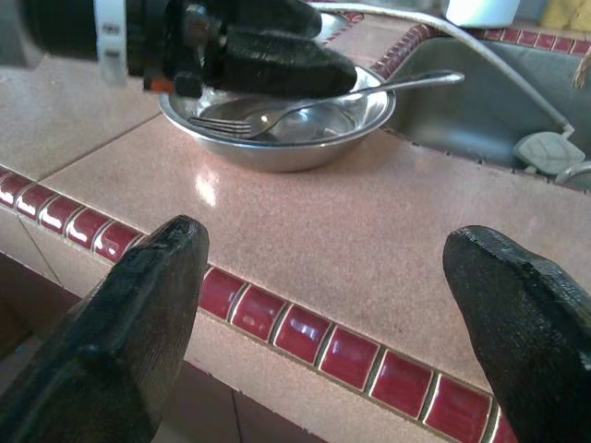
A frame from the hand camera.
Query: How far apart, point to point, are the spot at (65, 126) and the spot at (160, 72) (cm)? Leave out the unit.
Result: 14.7
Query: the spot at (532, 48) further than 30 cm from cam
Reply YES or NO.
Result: YES
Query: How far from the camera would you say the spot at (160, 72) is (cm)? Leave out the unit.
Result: 14.4
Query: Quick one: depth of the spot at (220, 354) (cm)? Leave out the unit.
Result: 16.4
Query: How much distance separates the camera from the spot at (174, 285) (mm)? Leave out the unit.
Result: 75
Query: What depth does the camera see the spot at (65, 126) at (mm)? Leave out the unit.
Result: 249
